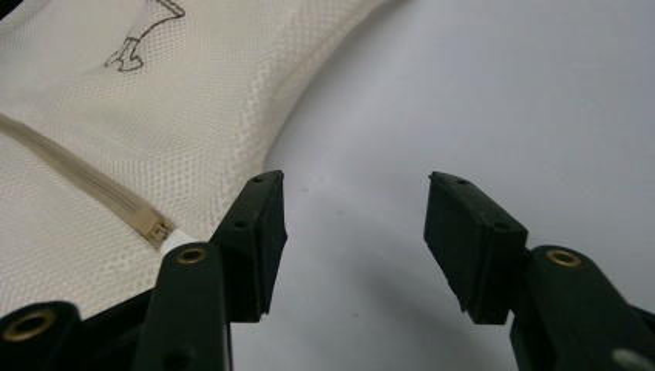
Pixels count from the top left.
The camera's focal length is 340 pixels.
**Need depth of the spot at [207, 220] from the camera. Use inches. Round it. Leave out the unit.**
6

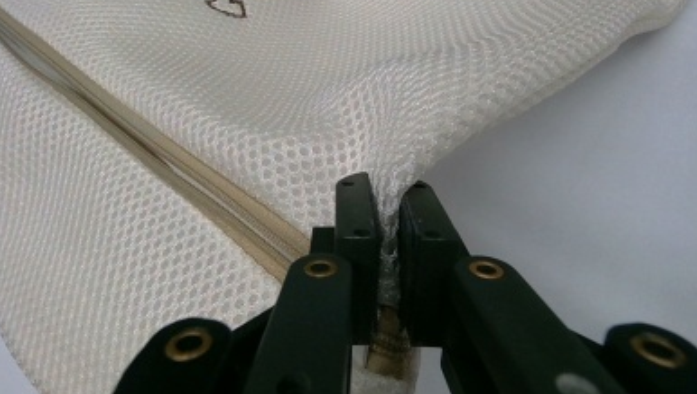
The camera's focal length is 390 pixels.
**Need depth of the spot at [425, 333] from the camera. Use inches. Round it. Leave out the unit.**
3

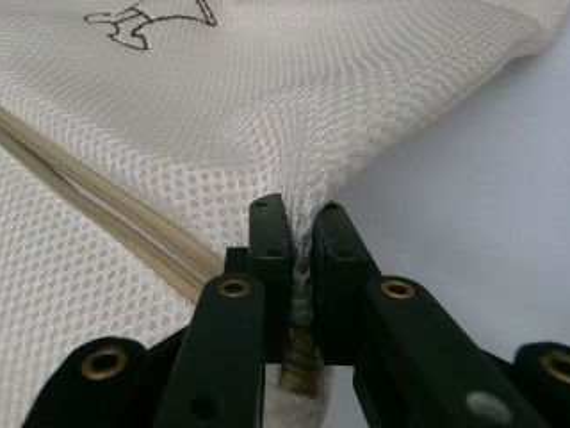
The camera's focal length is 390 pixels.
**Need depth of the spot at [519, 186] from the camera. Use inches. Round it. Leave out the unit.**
7

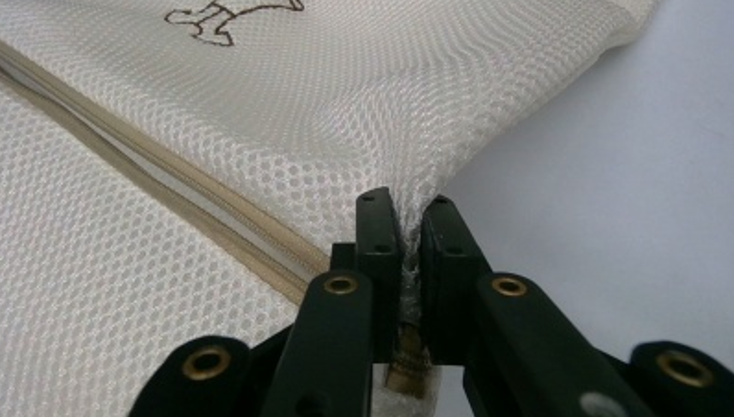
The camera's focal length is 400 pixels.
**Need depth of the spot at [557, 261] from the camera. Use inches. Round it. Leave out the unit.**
7

